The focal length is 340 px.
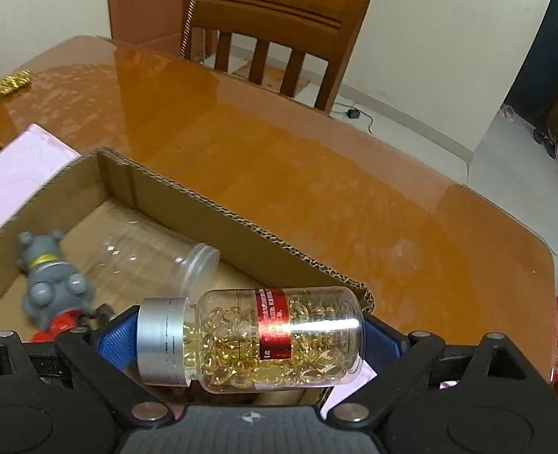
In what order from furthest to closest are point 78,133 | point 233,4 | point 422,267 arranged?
point 233,4
point 78,133
point 422,267

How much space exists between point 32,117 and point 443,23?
1776 millimetres

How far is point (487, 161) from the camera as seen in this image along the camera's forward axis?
1.84 meters

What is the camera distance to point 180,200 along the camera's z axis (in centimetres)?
24.7

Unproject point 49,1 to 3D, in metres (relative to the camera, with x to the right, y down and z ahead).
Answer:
(-0.852, -0.880, 0.865)

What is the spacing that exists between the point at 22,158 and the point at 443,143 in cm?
201.6

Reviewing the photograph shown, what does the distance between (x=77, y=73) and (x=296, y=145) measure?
1.277 feet

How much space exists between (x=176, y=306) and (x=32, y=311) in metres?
0.15

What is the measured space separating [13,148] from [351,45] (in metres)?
0.60

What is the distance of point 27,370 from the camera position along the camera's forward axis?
0.06 meters

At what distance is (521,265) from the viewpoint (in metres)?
0.35

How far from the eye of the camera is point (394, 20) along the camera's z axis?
148.6cm

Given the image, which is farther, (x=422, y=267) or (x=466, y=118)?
(x=466, y=118)

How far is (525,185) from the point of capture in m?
1.80

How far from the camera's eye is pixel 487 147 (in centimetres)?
195.0

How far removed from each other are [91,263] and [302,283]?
17.4cm

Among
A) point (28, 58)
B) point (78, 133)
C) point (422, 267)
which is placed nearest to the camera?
point (422, 267)

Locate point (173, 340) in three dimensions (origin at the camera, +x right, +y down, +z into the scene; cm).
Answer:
(-3.6, 3.9, 10.9)

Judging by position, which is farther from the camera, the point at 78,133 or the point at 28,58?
the point at 28,58

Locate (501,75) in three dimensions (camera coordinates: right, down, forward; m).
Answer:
(1.177, -0.785, 1.368)

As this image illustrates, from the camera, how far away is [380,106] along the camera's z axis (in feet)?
6.19

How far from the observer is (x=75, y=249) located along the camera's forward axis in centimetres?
25.8

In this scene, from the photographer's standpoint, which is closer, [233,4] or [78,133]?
[78,133]
